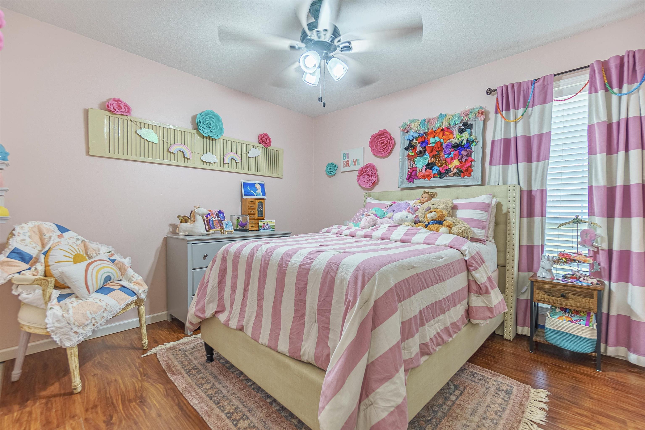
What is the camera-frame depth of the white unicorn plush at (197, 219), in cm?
277.1
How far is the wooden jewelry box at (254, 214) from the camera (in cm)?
343.2
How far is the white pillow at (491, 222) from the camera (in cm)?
246.3
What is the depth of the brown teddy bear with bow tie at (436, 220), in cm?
231.4
